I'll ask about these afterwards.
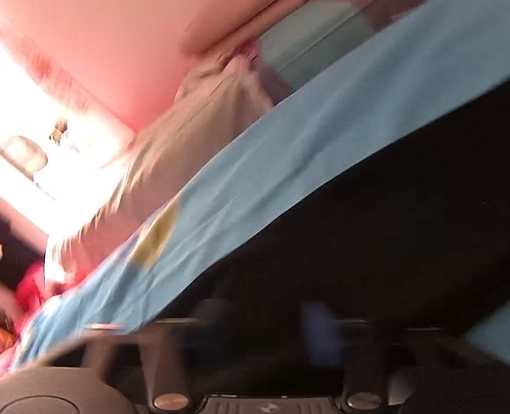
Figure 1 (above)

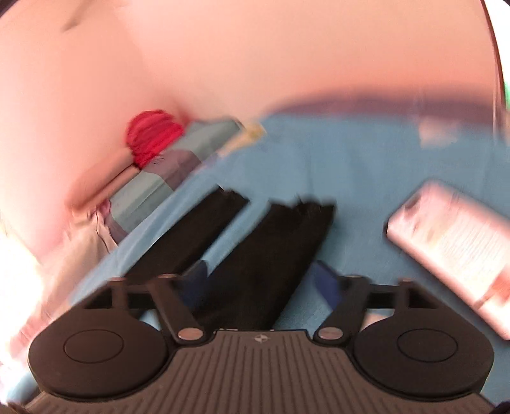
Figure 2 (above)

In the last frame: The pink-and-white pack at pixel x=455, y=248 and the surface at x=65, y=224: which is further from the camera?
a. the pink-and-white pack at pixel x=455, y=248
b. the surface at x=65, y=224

b. the surface at x=65, y=224

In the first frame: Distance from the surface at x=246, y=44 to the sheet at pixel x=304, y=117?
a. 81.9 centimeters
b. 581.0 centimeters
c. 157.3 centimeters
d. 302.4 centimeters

a. 81.9 centimeters

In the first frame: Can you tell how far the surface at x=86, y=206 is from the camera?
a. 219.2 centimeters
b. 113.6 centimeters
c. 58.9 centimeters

b. 113.6 centimeters

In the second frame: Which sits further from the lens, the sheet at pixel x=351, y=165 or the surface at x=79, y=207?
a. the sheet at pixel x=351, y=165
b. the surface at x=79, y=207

b. the surface at x=79, y=207

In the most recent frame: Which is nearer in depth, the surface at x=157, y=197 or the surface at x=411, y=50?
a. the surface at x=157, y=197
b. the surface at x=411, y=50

b. the surface at x=411, y=50

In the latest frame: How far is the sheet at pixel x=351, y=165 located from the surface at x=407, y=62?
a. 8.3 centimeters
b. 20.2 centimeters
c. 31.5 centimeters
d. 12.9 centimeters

c. 31.5 centimeters

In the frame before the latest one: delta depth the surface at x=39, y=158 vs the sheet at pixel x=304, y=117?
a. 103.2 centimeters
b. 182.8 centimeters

b. 182.8 centimeters

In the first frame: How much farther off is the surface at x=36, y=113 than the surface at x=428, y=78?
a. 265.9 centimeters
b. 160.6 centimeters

b. 160.6 centimeters

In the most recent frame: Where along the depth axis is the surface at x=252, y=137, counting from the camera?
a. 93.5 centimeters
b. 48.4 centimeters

b. 48.4 centimeters

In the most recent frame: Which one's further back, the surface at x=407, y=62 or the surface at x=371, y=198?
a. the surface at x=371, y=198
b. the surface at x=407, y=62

b. the surface at x=407, y=62

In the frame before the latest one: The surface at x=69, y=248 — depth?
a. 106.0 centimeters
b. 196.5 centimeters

a. 106.0 centimeters

